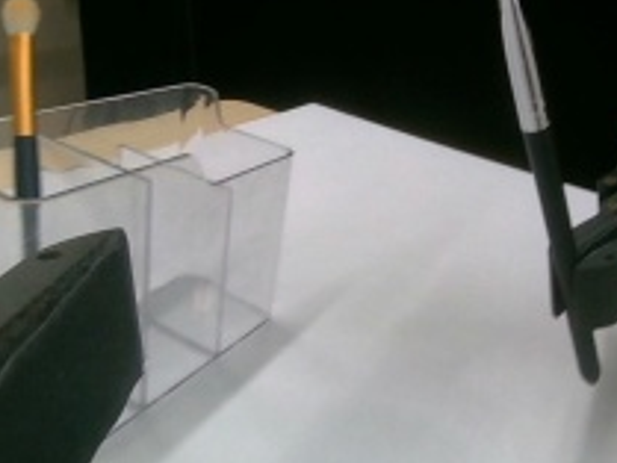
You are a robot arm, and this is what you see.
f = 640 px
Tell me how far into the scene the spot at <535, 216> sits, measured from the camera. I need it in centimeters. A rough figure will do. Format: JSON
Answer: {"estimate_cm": 47}
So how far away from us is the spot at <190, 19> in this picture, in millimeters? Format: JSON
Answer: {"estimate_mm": 1448}
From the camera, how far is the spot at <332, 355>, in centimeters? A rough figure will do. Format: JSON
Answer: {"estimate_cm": 29}
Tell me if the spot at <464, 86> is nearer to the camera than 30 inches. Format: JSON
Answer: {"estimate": false}
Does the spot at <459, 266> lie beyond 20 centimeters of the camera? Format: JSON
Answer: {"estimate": true}
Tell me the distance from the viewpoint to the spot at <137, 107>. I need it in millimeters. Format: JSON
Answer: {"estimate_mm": 271}
